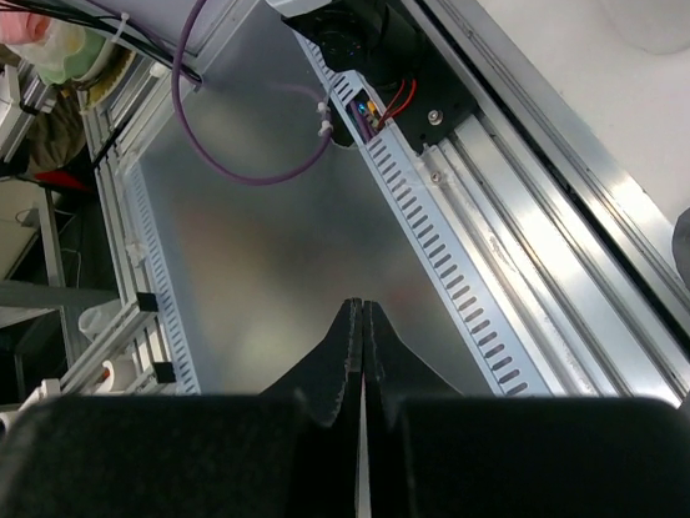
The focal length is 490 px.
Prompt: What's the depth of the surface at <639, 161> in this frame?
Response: Its depth is about 334 millimeters.

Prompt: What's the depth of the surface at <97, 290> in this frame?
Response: Its depth is about 2280 millimeters.

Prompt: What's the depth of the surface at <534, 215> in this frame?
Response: Its depth is about 376 millimeters.

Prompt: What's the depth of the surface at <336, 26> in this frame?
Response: Its depth is about 368 millimeters.

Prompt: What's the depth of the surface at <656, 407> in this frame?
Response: Its depth is about 34 millimeters.

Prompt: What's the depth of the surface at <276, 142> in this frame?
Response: Its depth is about 582 millimeters.

